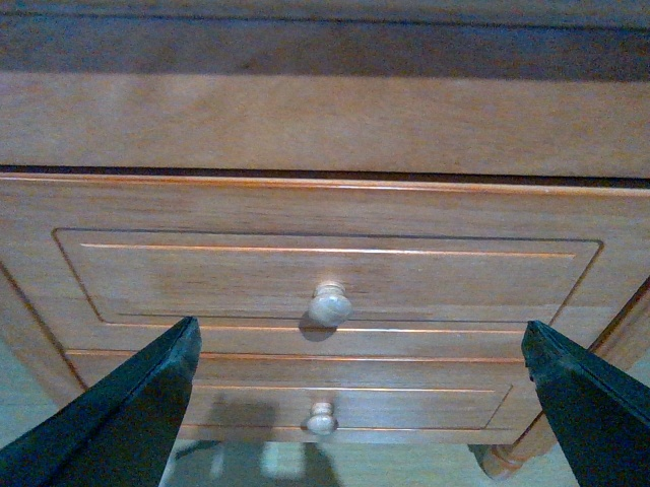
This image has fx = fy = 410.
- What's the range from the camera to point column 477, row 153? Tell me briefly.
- Somewhere near 18.3 centimeters.
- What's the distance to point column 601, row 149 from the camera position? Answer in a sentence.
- That's 18.2 centimeters.
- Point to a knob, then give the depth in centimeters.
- column 330, row 303, 22.7 centimeters
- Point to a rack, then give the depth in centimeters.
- I can't find the rack in this picture.
